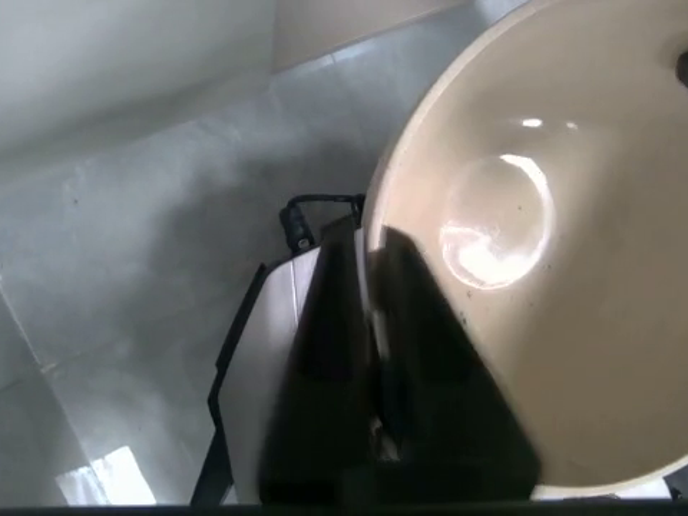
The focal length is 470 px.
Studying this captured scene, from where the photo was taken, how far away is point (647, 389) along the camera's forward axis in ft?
0.52

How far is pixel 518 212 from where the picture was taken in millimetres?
182

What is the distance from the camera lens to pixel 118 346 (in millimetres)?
639

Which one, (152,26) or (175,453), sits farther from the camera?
(175,453)

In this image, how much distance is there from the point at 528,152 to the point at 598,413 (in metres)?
0.10

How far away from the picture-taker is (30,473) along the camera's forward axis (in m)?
0.54

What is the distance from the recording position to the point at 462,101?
5.74 inches

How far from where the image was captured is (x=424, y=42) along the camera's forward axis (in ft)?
2.25

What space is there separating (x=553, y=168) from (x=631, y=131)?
0.091 ft

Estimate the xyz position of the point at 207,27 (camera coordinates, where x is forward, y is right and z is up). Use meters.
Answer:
(0.286, -0.085, 0.143)

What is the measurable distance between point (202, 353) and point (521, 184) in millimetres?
579

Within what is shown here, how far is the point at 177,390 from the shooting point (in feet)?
2.16

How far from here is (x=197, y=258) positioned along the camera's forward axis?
2.126 ft

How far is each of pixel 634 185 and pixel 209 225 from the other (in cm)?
55.8

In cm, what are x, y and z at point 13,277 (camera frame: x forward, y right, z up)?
(60.2, -44.2, -2.6)

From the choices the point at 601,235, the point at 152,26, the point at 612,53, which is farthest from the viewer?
the point at 152,26

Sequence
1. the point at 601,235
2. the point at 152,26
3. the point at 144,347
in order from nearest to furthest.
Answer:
the point at 601,235, the point at 152,26, the point at 144,347

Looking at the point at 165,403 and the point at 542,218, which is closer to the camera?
the point at 542,218

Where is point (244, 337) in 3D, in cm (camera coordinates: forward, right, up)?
(47.5, -10.3, -8.2)

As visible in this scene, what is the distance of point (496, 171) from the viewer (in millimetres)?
177

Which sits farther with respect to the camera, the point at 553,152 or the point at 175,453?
the point at 175,453

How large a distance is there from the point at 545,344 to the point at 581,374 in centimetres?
1.6
